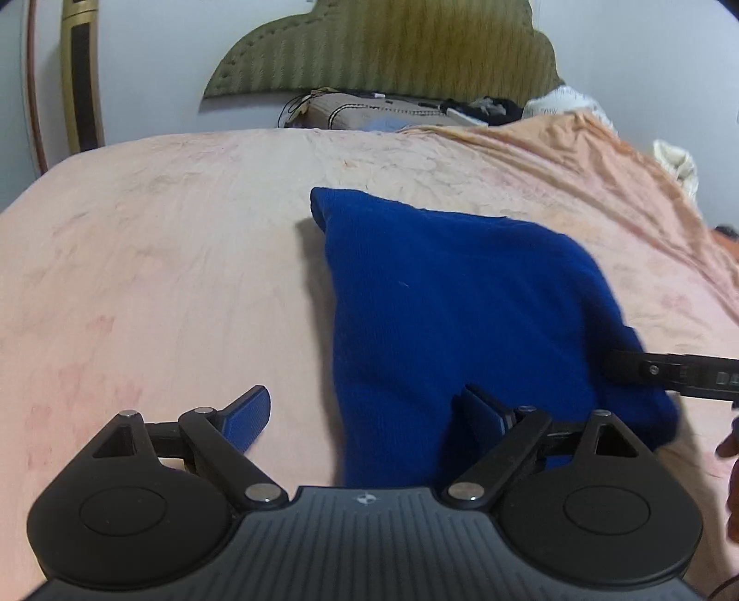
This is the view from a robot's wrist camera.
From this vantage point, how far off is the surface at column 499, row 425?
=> approximately 95 millimeters
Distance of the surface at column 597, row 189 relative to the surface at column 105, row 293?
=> approximately 726 millimeters
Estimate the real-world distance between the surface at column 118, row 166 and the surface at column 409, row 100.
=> approximately 1305 millimeters
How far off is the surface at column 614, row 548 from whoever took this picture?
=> approximately 35 millimeters
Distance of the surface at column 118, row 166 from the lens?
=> approximately 408 millimeters
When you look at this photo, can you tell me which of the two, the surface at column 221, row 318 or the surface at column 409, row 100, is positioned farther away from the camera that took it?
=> the surface at column 409, row 100
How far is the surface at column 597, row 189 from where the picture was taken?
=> approximately 505 millimeters
